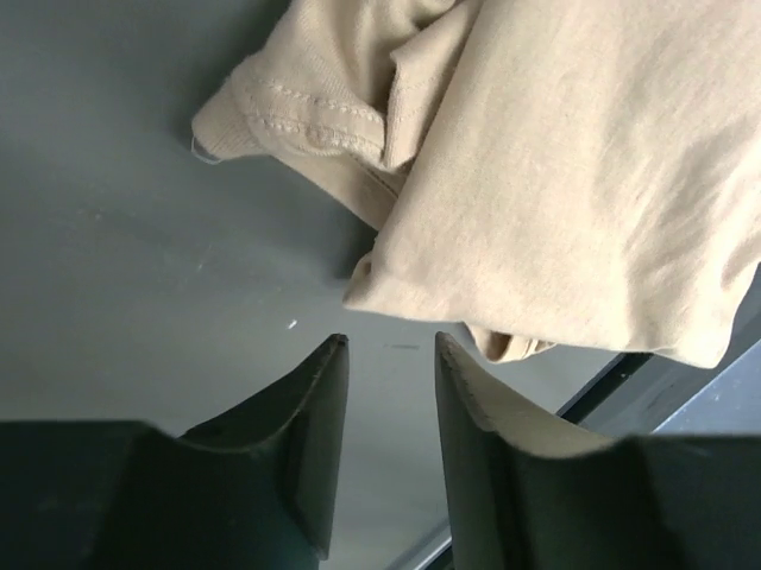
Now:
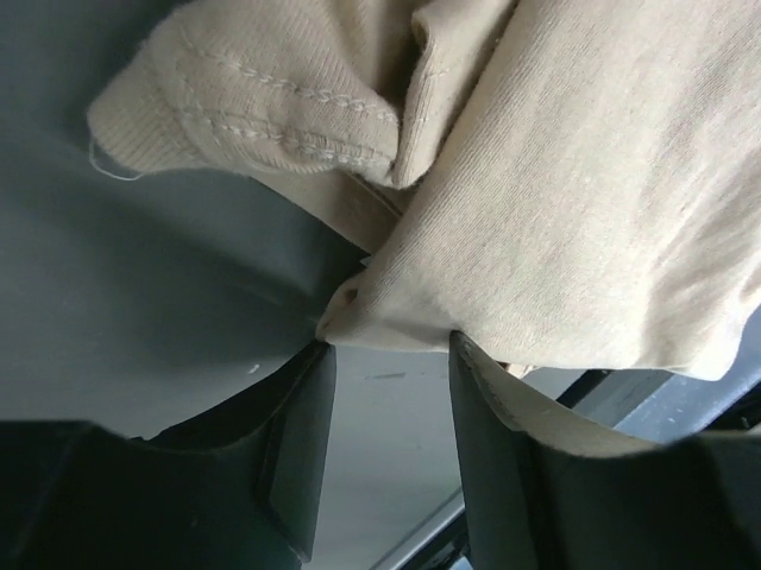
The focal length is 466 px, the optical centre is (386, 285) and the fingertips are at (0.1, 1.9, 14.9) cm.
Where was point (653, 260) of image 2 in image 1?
[622, 243]
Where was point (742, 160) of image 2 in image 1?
[682, 156]
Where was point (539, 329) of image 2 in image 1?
[523, 299]
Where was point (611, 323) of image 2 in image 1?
[589, 297]
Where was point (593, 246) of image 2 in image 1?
[555, 223]
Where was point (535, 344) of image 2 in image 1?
[523, 314]
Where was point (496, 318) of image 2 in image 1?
[485, 289]
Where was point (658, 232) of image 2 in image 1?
[619, 217]
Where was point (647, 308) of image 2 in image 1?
[627, 289]
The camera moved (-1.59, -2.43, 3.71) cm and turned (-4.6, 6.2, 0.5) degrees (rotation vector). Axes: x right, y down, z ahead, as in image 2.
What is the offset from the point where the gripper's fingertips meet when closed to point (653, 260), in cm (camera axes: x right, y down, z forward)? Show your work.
In image 1: (622, 243)
Lens distortion: small
Corrected for the turn = (622, 243) rotated by (4.6, -6.2, -0.5) degrees = (563, 206)
Parallax in x = 563 - 653 = -90 px
Pixels from centre = 563 - 386 = 177 px
Depth = (focal length * move right - pixels from centre * move ahead) / parallax = (466 * (-1.59) - 177 * 3.71) / (-90) = (-740.94 - 656.67) / (-90) = -1397.61 / (-90) = 15.5 cm
Right of the camera = (x - centre x) * depth / focal length = (653 - 386) * 15.5 / 466 = 8.9 cm
Down from the camera = (y - centre y) * depth / focal length = (260 - 285) * 15.5 / 466 = -0.8 cm
From the fingertips = (right, down, depth) - fingertips = (8.9, -0.8, 15.5) - (0.1, 1.9, 14.9) = (8.8, -2.7, 0.6) cm
Between the fingers? no
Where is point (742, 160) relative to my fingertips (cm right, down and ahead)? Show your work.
In image 1: (682, 156)
Lens distortion: small
Corrected for the turn = (682, 156) rotated by (4.6, -6.2, -0.5) degrees = (621, 122)
Parallax in x = 621 - 742 = -121 px
Pixels from centre = 621 - 386 = 235 px
Depth = (focal length * move right - pixels from centre * move ahead) / parallax = (466 * (-1.59) - 235 * 3.71) / (-121) = (-740.94 - 871.85) / (-121) = -1612.79 / (-121) = 13.3 cm
Right of the camera = (x - centre x) * depth / focal length = (742 - 386) * 13.3 / 466 = 10.2 cm
Down from the camera = (y - centre y) * depth / focal length = (160 - 285) * 13.3 / 466 = -3.6 cm
From the fingertips = (right, down, depth) - fingertips = (10.2, -3.6, 13.3) - (0.1, 1.9, 14.9) = (10.1, -5.5, -1.6) cm
Between the fingers? no
